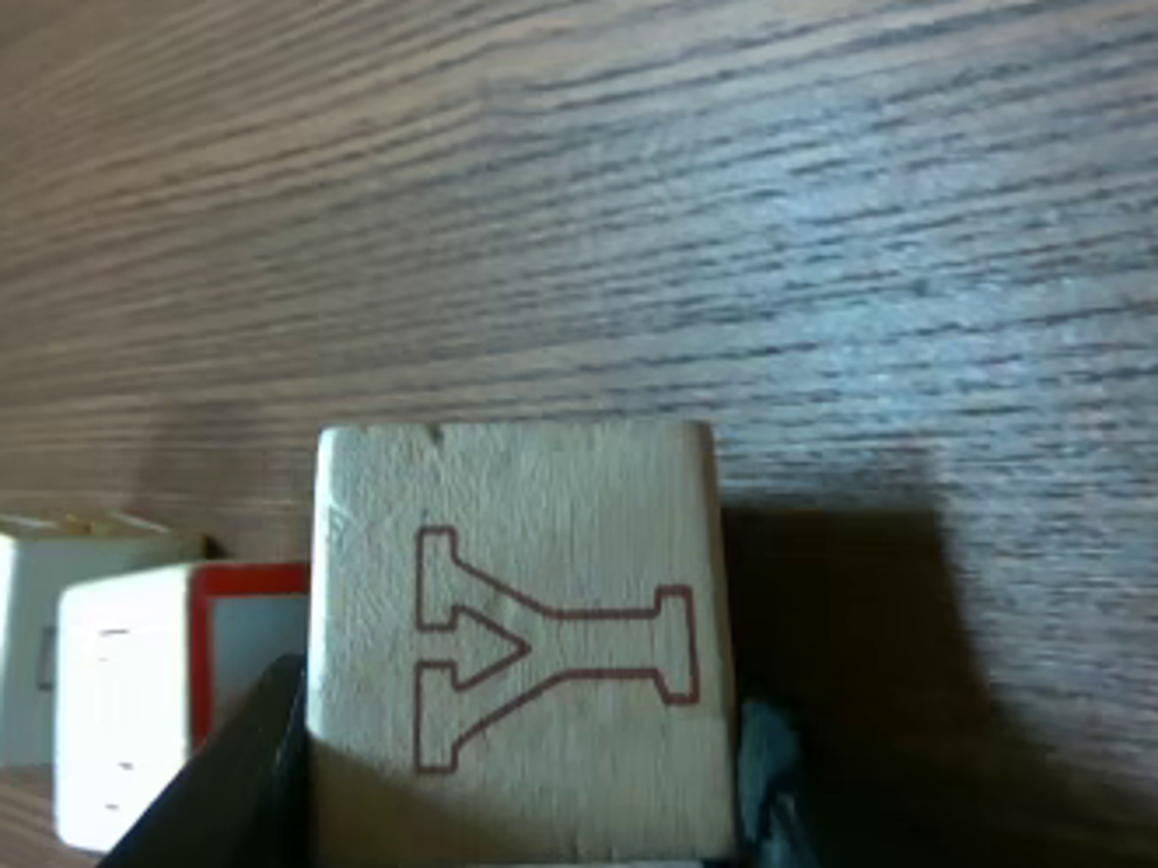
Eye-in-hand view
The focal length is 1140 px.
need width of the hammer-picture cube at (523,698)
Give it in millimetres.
30 mm
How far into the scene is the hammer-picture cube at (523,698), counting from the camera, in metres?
0.080 m
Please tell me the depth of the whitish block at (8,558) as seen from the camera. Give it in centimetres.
15.0 cm
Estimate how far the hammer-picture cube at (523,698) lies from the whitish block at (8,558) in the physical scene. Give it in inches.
3.9 in
